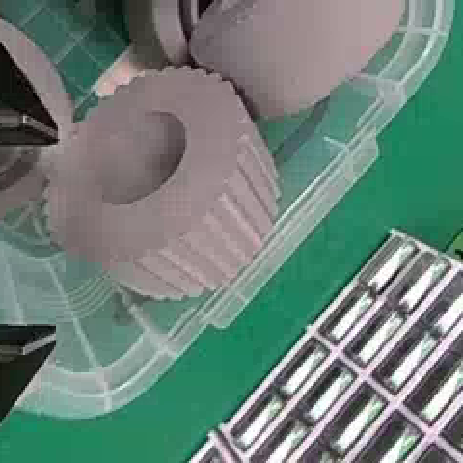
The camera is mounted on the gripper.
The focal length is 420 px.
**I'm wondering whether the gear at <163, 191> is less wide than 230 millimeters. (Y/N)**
Y

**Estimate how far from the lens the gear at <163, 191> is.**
6.9 inches

